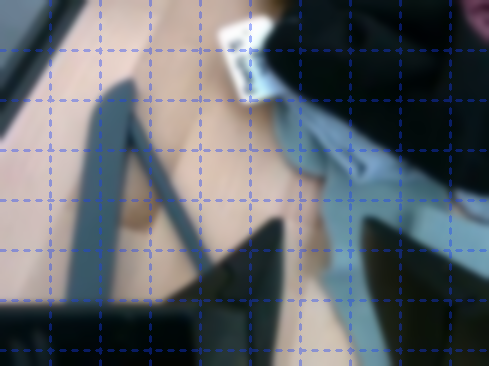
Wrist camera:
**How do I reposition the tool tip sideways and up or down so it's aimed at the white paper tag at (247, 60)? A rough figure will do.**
left by 0.03 metres, then up by 0.04 metres

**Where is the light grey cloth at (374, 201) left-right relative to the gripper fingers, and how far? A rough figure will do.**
right by 0.05 metres

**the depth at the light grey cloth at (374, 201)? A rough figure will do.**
0.22 metres

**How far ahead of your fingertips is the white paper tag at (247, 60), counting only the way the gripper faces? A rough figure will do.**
0.13 metres

